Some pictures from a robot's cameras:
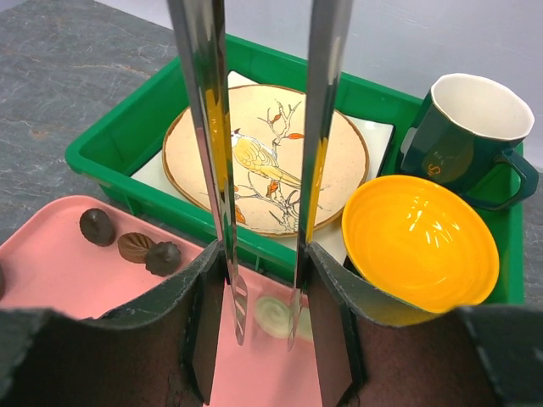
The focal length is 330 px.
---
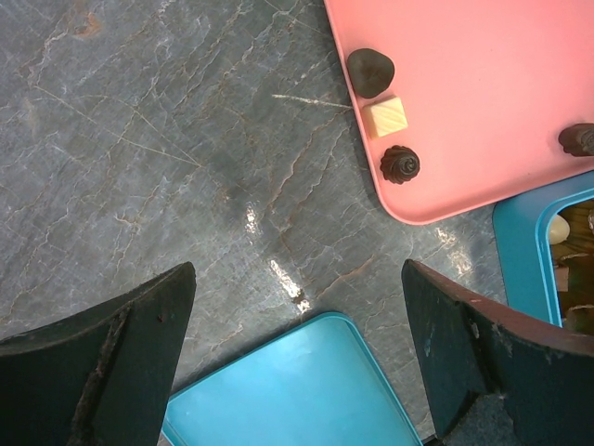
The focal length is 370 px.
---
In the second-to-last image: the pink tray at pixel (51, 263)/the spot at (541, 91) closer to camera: pink tray at pixel (51, 263)
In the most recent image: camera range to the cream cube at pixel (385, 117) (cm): 26.1
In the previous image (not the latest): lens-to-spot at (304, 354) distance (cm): 25.2
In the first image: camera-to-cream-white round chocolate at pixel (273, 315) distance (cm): 25.6
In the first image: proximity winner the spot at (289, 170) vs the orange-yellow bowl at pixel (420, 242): orange-yellow bowl at pixel (420, 242)
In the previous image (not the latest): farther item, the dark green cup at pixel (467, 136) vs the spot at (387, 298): dark green cup at pixel (467, 136)
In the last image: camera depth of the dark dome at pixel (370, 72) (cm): 25.0
